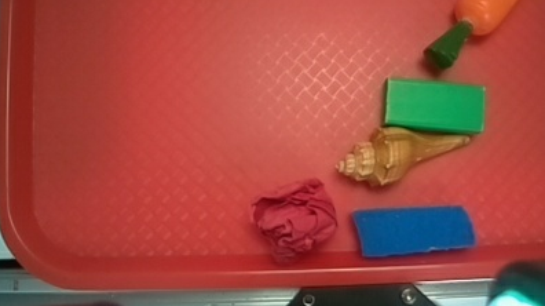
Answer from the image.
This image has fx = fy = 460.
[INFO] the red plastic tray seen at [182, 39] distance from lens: 29 centimetres
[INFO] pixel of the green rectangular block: [435, 104]
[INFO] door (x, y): not in frame
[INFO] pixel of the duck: duck not found
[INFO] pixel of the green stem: [447, 46]
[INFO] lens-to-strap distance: not visible
